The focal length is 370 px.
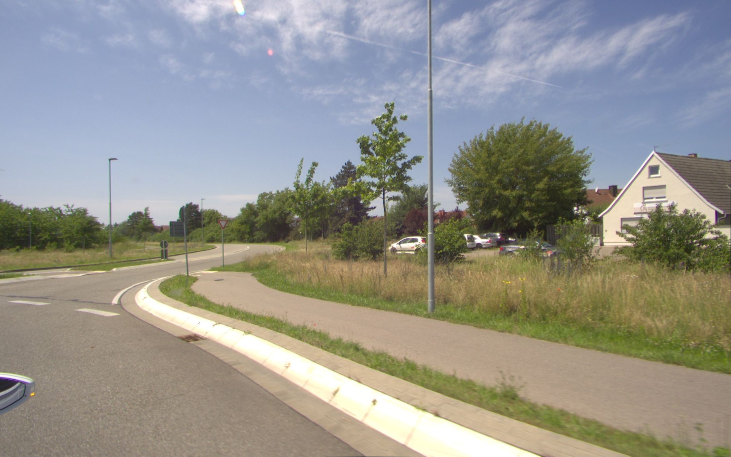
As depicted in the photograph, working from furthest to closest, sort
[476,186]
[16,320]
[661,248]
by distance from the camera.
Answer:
[476,186] → [661,248] → [16,320]

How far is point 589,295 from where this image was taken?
6.76 m

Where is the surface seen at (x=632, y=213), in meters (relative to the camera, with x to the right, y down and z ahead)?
(24.47, -1.90, 34.31)

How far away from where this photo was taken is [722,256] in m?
10.8

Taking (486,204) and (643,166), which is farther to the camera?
(486,204)

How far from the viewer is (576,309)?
6.46m

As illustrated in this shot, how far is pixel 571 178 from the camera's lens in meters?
38.5

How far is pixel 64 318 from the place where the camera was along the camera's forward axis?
24.3 ft

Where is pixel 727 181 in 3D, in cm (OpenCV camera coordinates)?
(3319, -475, 3429)

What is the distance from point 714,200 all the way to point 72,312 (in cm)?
4248

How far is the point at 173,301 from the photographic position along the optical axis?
850 cm

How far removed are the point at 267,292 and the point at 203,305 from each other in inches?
132

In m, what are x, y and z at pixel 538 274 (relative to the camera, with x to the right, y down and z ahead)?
(4.31, 0.93, 9.30)

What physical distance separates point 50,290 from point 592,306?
14840mm

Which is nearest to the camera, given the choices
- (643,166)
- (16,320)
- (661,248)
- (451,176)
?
(16,320)

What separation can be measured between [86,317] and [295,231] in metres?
70.8

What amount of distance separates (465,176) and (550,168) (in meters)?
8.43

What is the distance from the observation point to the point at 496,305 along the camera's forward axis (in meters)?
7.52

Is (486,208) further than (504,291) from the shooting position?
Yes

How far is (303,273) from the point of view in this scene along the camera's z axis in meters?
14.3

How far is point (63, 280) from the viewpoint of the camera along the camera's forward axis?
14838 mm

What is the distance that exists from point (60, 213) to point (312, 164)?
194 ft
